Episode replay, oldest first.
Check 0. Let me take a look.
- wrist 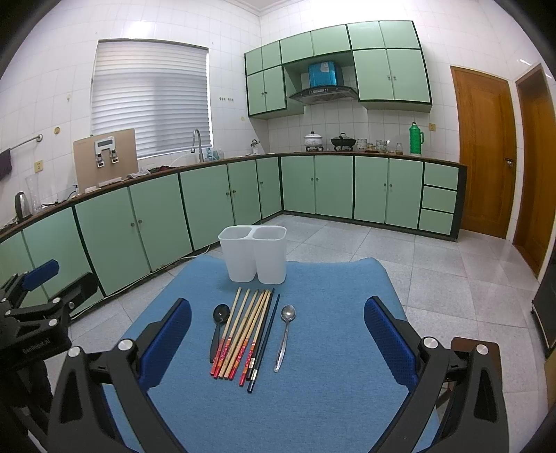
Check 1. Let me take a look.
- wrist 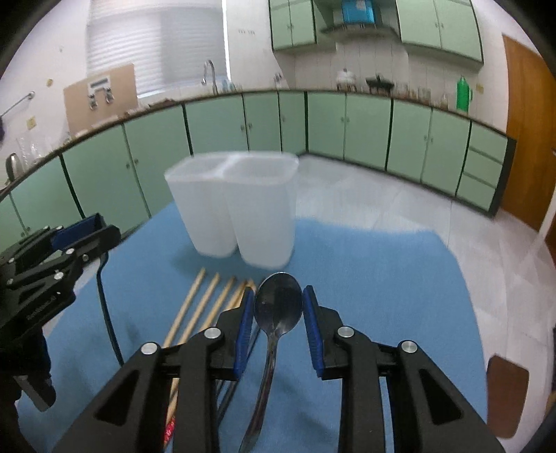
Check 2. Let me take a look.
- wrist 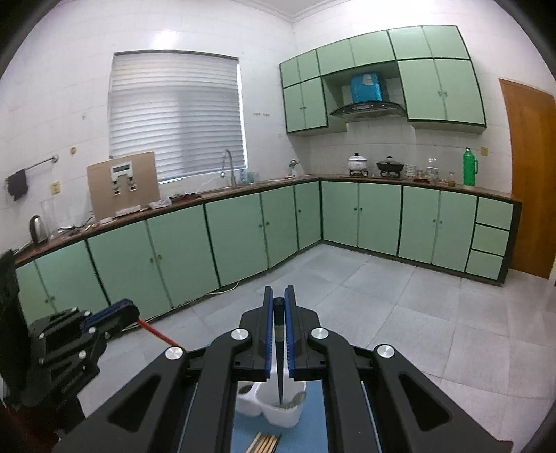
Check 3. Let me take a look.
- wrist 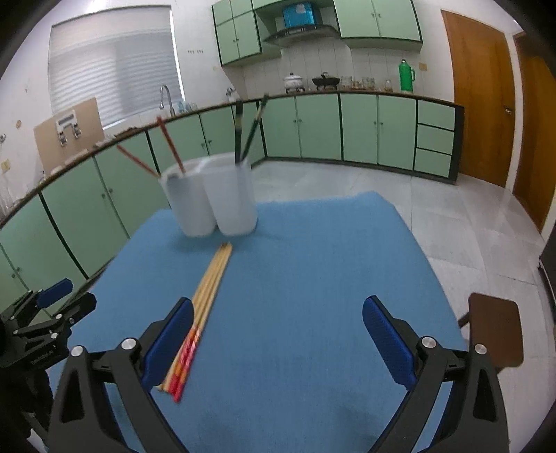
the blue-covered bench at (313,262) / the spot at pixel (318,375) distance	14.7 cm.
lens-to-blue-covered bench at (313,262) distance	27.4 cm.
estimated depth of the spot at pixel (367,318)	9.8 cm.
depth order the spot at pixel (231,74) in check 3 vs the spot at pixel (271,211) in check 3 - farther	The spot at pixel (231,74) in check 3.
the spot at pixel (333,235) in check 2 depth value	238.9 cm.
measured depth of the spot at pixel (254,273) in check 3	27.2 cm.
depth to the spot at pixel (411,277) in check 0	123.8 cm.
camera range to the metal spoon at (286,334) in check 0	33.7 cm.
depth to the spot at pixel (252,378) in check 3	16.0 cm.
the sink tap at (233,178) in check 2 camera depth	195.7 cm.
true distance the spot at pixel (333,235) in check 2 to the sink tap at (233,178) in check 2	126.0 cm.
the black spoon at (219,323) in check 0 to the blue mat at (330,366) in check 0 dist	21.7 cm.
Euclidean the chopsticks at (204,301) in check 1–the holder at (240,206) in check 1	11.1 cm.
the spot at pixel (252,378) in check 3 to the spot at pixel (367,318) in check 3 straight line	12.5 cm.
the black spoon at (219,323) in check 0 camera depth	37.1 cm.
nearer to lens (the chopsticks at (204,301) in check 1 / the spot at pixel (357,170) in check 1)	The chopsticks at (204,301) in check 1.
